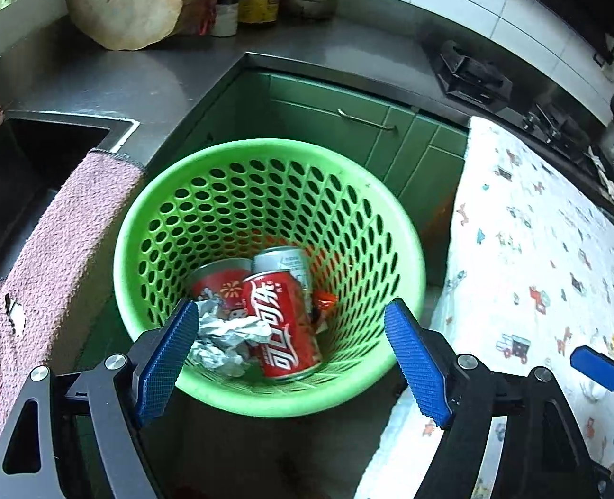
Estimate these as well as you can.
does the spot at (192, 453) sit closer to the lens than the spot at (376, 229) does no
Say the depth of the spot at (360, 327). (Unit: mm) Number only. 309
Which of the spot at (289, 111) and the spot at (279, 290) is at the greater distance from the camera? spot at (289, 111)
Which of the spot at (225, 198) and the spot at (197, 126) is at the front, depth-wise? spot at (225, 198)
